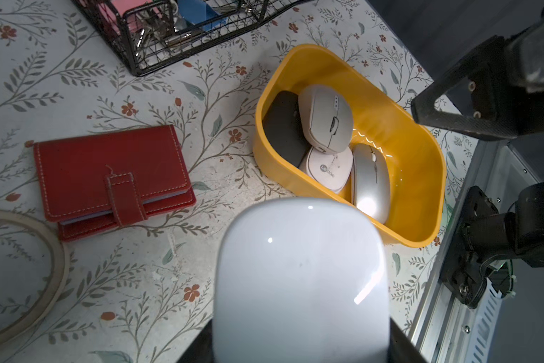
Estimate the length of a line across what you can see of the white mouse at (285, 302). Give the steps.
True size ≈ 5.1 cm
Opposite edges: (214, 302), (388, 302)
Apparent size = 388 - 214 = 174 px
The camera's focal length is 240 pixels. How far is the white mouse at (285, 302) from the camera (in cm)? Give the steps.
Depth = focal length × true size / apparent size = 240 × 5.1 / 174 = 7.0 cm
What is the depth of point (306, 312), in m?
0.066
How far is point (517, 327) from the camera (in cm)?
37.9
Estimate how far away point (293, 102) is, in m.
0.295
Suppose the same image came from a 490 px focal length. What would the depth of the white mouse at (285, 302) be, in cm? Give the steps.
Depth = focal length × true size / apparent size = 490 × 5.1 / 174 = 14.4 cm
